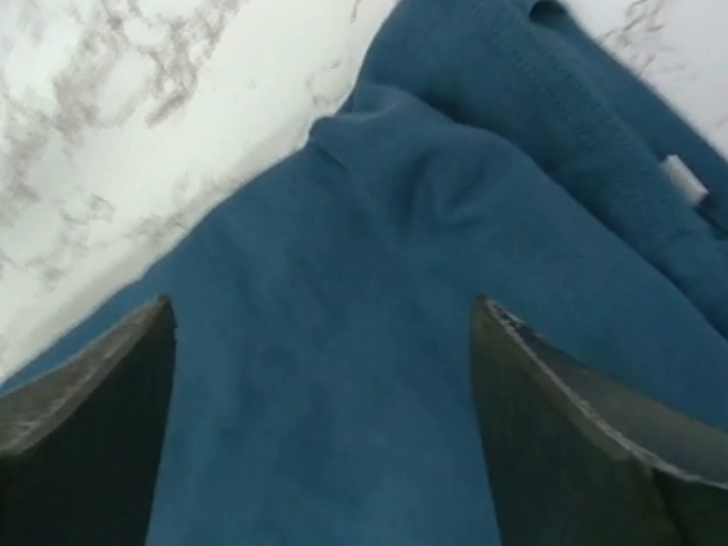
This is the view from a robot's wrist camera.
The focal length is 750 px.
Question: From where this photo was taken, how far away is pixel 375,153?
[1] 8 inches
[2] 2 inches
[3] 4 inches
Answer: 1

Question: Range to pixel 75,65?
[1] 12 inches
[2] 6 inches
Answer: 1

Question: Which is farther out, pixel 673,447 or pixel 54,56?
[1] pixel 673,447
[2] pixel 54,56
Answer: 2

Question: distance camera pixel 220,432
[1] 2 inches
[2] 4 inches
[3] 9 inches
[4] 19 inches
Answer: 3

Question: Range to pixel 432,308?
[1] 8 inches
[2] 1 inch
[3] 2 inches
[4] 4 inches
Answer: 1

